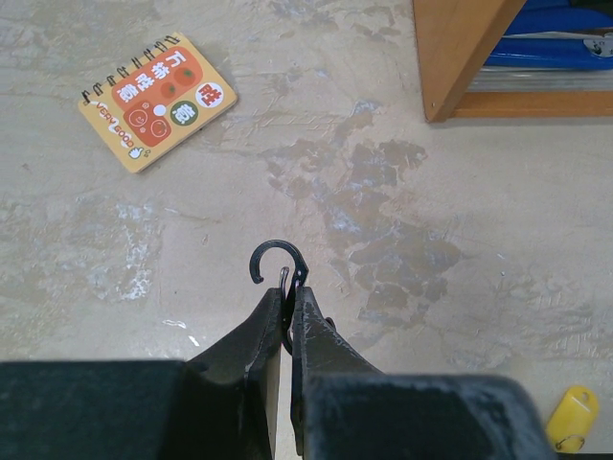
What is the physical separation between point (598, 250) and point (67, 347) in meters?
0.40

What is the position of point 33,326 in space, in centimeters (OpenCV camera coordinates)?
(-20.2, 6.8, 26.8)

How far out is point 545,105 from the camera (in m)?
0.28

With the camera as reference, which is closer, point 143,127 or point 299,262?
point 299,262

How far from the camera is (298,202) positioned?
0.950 feet

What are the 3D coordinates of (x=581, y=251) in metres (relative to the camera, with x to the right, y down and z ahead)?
(0.206, 0.014, 0.281)

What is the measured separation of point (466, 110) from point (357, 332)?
18.4 cm

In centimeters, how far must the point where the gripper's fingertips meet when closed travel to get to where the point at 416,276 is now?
15.4

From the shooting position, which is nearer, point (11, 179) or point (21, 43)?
point (11, 179)

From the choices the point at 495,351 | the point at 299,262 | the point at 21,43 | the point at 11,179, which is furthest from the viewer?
the point at 21,43

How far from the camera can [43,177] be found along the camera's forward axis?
29.4 cm

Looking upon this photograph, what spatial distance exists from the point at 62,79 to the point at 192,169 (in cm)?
14.5

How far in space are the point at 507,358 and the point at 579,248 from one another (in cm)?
10.3

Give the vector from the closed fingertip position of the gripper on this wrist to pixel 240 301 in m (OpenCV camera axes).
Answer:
(-0.043, 0.025, 0.124)

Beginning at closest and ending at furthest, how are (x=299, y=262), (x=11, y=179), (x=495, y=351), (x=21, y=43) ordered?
(x=299, y=262)
(x=495, y=351)
(x=11, y=179)
(x=21, y=43)

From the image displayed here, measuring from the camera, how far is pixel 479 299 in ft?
0.89

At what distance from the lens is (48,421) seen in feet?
0.10

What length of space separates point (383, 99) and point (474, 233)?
0.433 feet

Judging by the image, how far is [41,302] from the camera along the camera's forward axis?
0.27 meters

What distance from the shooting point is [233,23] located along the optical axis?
1.079ft

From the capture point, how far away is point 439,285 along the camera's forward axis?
27.5cm

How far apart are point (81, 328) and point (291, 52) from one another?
27.6cm

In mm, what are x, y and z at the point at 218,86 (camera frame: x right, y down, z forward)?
(-76, -120, 303)

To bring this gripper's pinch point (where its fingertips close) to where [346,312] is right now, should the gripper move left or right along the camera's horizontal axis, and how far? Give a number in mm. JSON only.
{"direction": "right", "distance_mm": 33}

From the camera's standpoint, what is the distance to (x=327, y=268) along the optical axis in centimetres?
27.8

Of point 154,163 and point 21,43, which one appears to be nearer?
point 154,163

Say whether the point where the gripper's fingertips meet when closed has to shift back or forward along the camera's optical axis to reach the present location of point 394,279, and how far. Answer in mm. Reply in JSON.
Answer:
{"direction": "forward", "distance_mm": 128}
